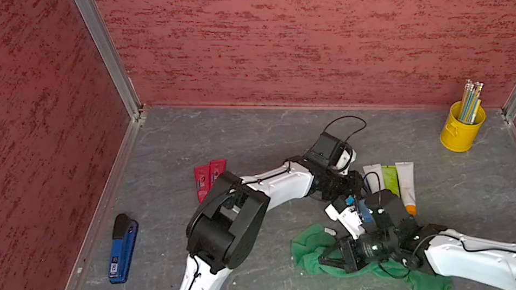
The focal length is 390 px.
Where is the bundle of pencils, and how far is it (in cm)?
(473, 90), 105.4 cm
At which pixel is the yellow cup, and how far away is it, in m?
(457, 136), 1.081 m
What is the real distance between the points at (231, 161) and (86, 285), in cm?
44.9
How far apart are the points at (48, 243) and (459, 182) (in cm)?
101.0
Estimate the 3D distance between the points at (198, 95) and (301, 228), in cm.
54.9
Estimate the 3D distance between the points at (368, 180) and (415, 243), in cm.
40.2
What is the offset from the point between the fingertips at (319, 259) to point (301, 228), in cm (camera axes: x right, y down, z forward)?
-4.1, -3.8, 13.7
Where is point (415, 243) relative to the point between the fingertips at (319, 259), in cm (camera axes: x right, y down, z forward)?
15.6, -7.9, -17.6
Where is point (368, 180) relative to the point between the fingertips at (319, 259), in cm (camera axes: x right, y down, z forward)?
13.9, -15.1, 21.8
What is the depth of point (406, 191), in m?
1.019
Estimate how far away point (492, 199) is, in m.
1.036
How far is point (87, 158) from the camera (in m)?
1.018
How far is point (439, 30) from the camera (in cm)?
104.3
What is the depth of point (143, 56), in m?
1.121
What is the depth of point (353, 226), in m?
0.799
